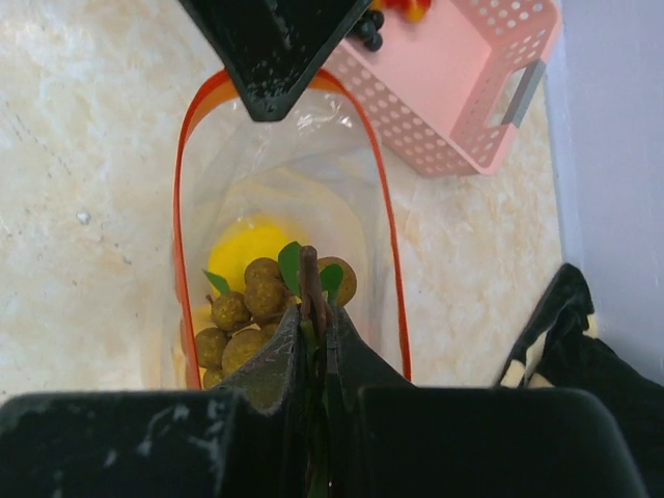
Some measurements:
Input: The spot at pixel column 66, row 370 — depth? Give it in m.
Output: approximately 0.291 metres
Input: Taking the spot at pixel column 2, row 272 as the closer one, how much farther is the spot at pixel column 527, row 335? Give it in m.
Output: approximately 0.225 metres
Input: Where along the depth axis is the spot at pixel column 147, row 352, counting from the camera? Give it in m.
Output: approximately 0.315 metres
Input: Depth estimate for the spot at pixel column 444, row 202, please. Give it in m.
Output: approximately 0.448 metres
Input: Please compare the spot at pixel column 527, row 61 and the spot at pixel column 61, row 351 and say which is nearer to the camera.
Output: the spot at pixel column 61, row 351
